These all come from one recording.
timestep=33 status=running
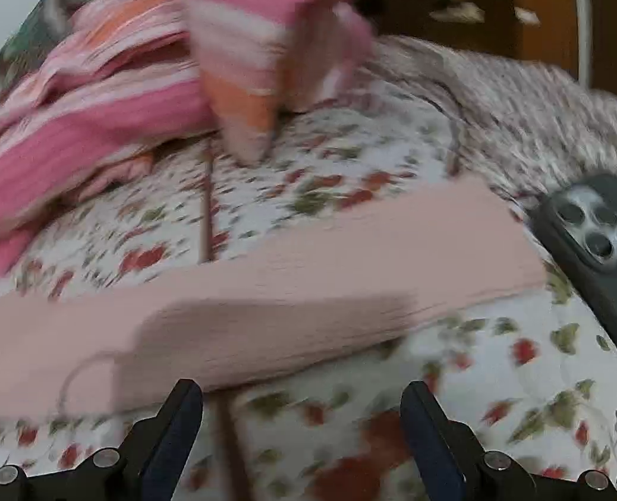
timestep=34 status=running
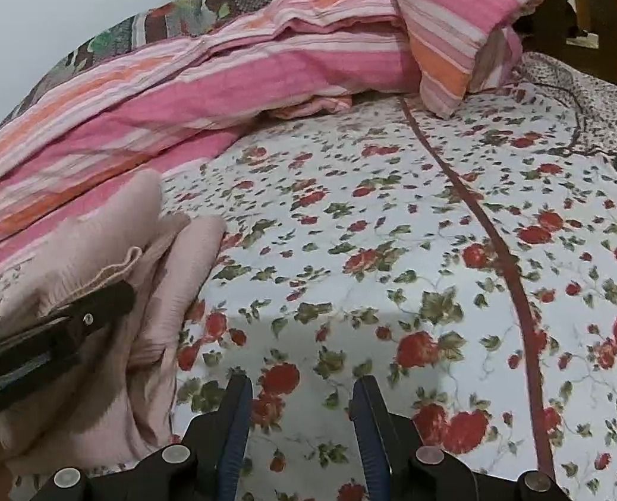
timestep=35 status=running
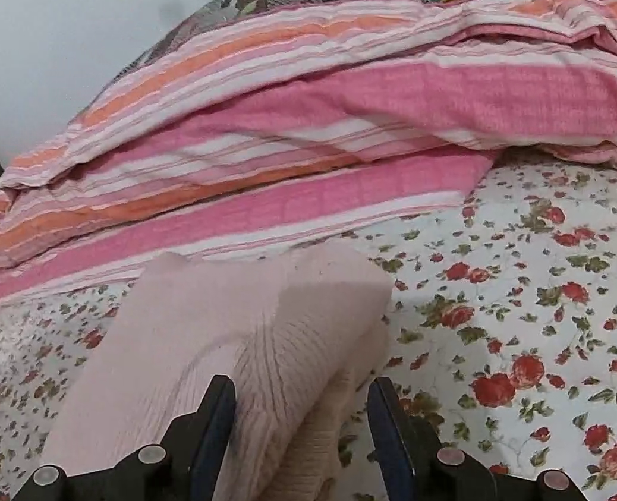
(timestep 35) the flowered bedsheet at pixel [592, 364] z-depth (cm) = 14.7
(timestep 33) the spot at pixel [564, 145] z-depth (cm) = 15.4
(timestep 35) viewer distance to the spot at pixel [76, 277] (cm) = 46.4
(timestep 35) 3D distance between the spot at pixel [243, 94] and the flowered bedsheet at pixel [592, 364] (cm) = 38.0
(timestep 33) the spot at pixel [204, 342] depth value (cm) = 14.6
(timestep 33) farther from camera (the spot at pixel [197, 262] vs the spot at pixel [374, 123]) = spot at pixel [374, 123]
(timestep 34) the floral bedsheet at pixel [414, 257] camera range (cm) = 20.6
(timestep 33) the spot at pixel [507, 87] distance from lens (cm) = 21.8
